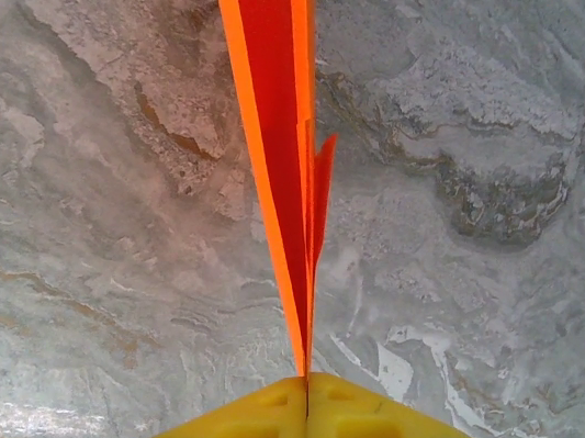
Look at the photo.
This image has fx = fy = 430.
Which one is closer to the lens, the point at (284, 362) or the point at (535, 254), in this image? The point at (284, 362)
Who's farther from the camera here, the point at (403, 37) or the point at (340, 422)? The point at (403, 37)
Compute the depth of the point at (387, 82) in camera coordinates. 8.2 inches
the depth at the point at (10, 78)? 5.6 inches
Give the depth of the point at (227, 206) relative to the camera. 7.0 inches
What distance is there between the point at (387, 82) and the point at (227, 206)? 3.9 inches
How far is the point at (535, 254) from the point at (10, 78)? 11.2 inches
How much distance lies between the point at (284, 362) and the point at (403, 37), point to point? 6.5 inches
